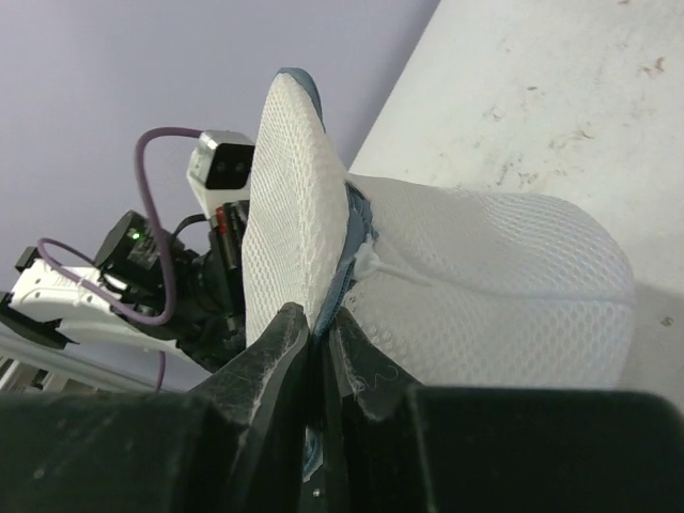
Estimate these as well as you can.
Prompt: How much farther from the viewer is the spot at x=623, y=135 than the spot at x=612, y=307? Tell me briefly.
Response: By about 17.0 centimetres.

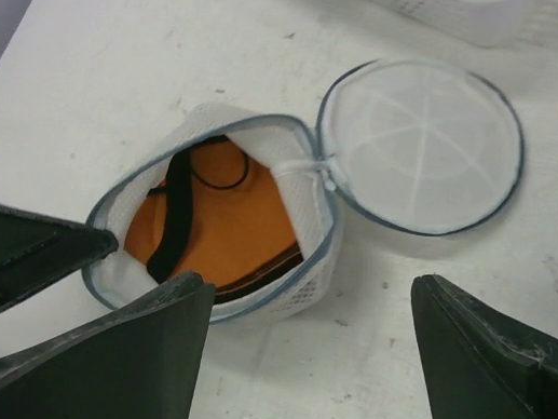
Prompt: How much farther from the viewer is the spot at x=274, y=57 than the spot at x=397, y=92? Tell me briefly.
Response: By about 12.8 centimetres.

